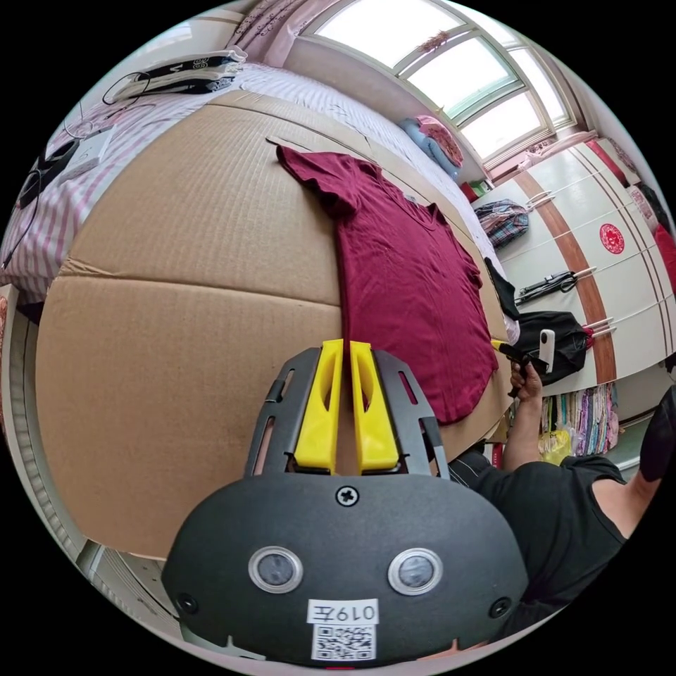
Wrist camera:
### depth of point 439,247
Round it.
approximately 0.50 m

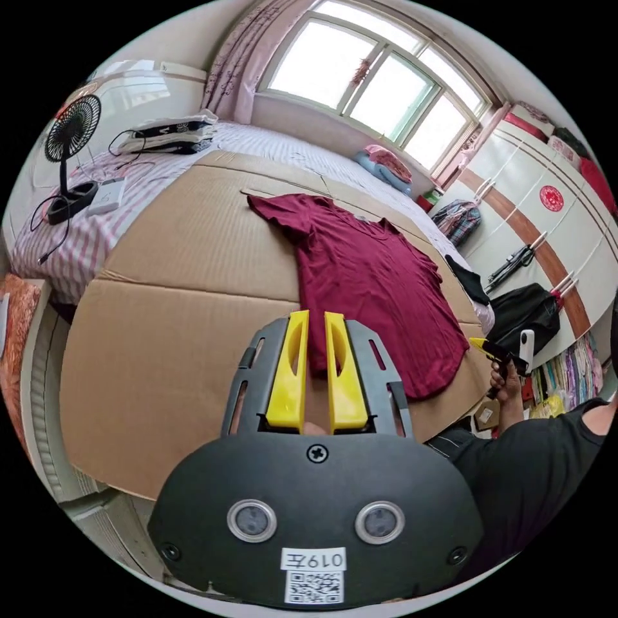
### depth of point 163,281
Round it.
approximately 0.23 m

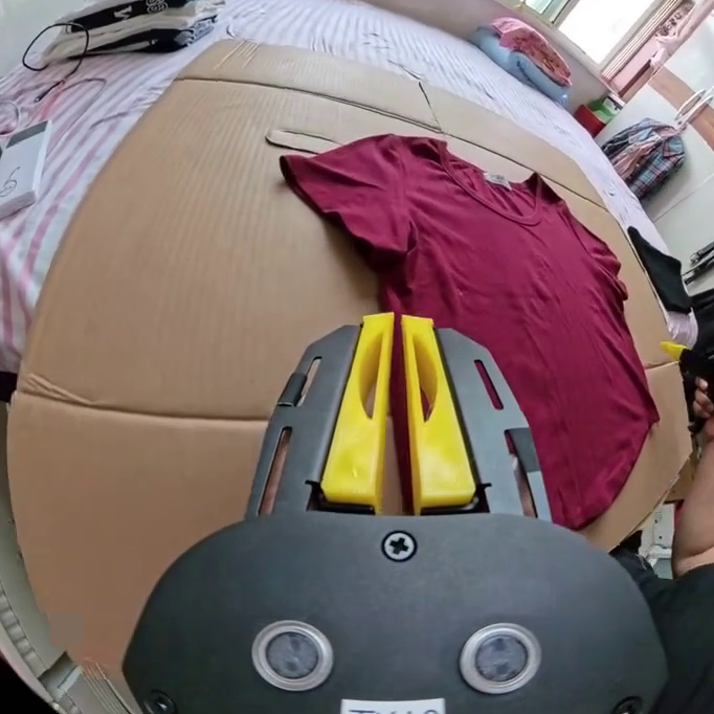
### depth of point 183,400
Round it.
approximately 0.23 m

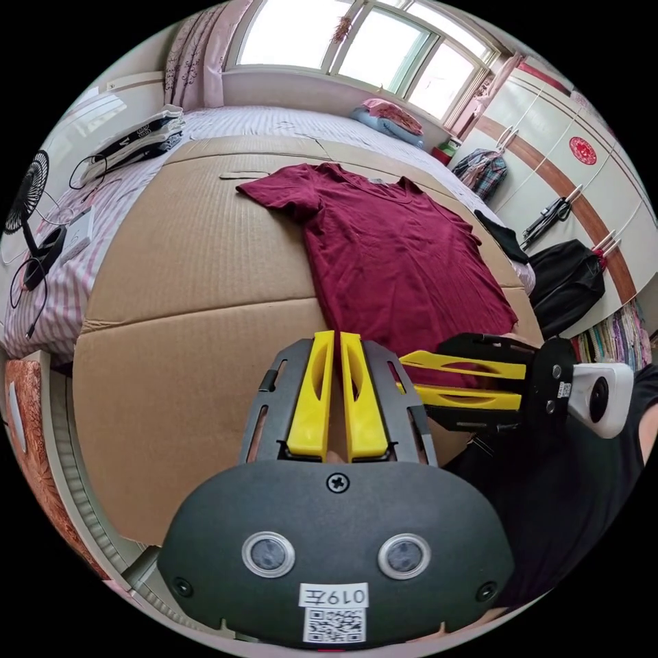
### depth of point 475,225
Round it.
approximately 0.66 m

